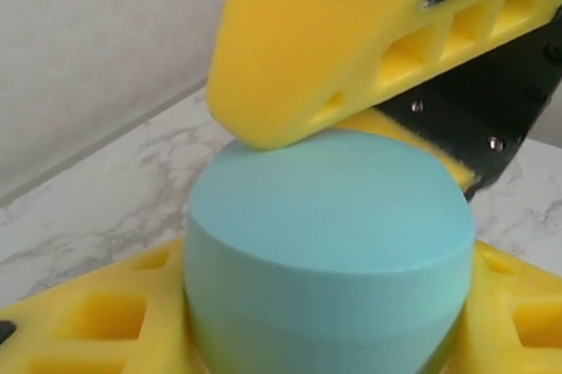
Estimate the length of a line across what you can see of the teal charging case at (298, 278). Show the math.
Real span ≈ 3.6 cm
Edges: (185, 278), (469, 278)
Span in pixels = 469 - 185 = 284 px
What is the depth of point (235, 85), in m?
0.081
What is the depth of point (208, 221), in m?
0.064
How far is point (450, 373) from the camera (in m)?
0.066
